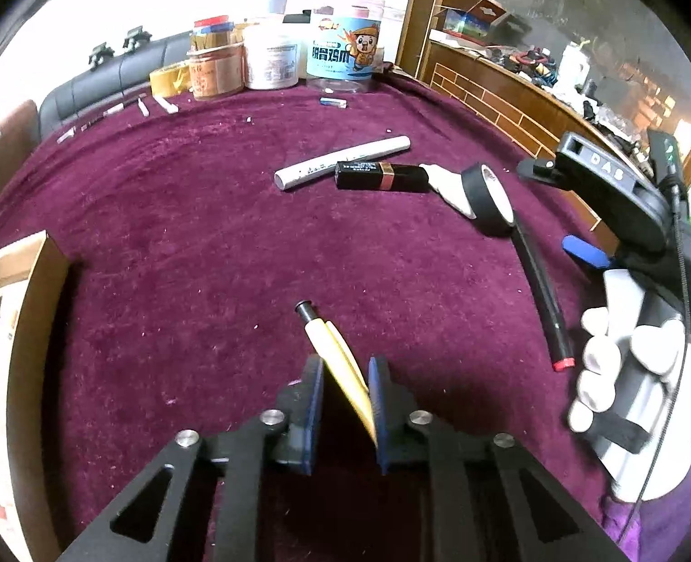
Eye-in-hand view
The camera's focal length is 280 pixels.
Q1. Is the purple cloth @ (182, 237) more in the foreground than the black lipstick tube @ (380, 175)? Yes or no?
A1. Yes

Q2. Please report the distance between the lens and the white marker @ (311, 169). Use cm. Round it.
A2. 19

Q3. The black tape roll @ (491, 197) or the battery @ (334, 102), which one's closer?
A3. black tape roll

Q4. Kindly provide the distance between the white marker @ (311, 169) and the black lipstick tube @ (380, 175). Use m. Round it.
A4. 0.05

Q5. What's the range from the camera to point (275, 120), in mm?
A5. 264

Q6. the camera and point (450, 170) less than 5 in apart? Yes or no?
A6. No

